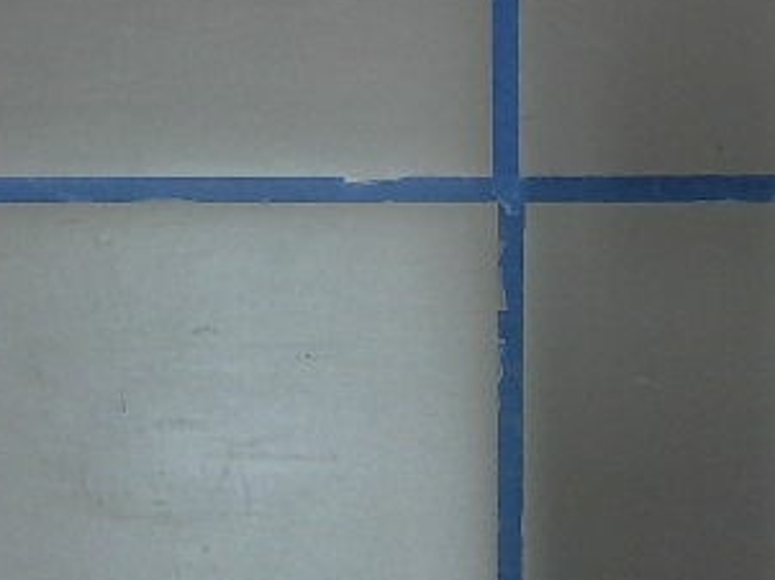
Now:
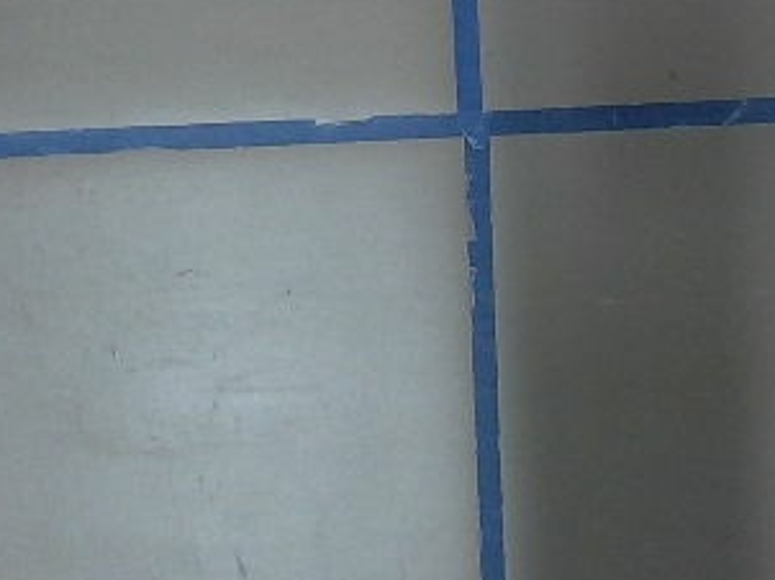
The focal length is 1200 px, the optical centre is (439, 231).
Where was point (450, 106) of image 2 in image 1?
[485, 170]
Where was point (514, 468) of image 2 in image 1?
[536, 554]
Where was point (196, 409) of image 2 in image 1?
[205, 474]
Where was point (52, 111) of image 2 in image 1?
[74, 157]
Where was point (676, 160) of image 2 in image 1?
[719, 236]
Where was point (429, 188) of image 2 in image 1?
[460, 254]
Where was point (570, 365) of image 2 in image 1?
[600, 447]
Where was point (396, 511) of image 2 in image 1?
out of view
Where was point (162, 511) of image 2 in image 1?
out of view
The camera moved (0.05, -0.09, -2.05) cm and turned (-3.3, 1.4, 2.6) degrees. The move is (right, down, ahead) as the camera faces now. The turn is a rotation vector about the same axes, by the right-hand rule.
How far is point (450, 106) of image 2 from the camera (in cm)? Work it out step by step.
Same point in image 1: (485, 170)
Lens distortion: small
Corrected for the turn = (485, 170) rotated by (3.3, -1.4, -2.6) degrees = (451, 99)
Disparity in y = 99 - 106 = -7 px, too small to triangulate
Estimated depth ≈ 47.6 cm
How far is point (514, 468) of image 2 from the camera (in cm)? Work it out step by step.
Same point in image 1: (536, 554)
Lens distortion: small
Corrected for the turn = (536, 554) rotated by (3.3, -1.4, -2.6) degrees = (518, 476)
Disparity in y = 476 - 468 = 8 px, too small to triangulate
Estimated depth ≈ 50.8 cm
